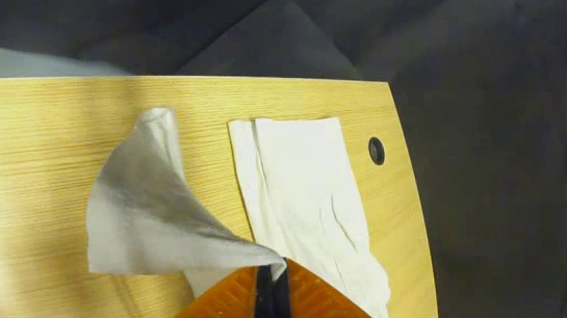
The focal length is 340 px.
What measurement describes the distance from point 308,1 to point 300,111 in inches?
12.34

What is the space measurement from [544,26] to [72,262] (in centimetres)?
74.1

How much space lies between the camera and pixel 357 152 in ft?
1.878

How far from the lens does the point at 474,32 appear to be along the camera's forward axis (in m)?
0.491

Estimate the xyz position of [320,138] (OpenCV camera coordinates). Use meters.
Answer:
(0.056, -0.034, 0.496)

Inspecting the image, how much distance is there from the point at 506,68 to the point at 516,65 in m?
0.021

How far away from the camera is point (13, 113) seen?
0.726ft

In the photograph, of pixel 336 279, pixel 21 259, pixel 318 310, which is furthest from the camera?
pixel 336 279

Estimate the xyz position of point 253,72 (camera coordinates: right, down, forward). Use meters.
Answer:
(-0.071, -0.231, 0.755)

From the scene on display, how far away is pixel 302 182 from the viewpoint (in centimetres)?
45.8

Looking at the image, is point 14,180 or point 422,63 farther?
point 422,63

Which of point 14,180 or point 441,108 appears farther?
point 441,108

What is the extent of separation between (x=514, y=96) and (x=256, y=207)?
47.8cm

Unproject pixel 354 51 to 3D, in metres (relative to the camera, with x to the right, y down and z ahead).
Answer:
(0.154, -0.259, 0.667)

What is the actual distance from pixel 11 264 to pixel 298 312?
254mm

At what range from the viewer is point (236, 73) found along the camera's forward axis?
76.6 centimetres

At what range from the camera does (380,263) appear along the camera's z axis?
1.812ft

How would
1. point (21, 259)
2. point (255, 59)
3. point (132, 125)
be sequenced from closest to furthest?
1. point (21, 259)
2. point (132, 125)
3. point (255, 59)

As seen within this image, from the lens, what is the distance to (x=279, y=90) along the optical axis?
0.466 m

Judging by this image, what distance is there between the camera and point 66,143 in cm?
25.5

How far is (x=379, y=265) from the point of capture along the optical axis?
1.761ft

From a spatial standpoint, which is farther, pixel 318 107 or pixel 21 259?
pixel 318 107

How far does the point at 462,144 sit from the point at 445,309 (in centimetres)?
41.7
